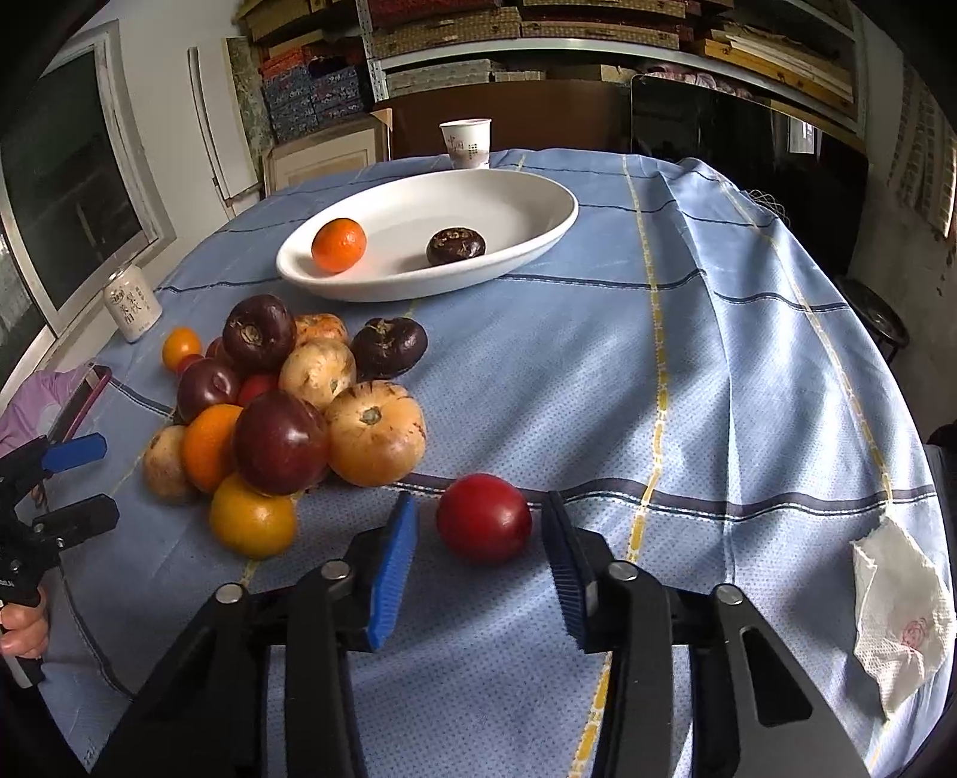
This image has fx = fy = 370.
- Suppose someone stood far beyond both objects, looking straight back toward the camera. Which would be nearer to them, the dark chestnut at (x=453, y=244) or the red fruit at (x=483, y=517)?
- The dark chestnut.
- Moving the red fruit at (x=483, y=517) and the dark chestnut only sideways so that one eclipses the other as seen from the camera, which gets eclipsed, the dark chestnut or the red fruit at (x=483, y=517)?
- The dark chestnut.
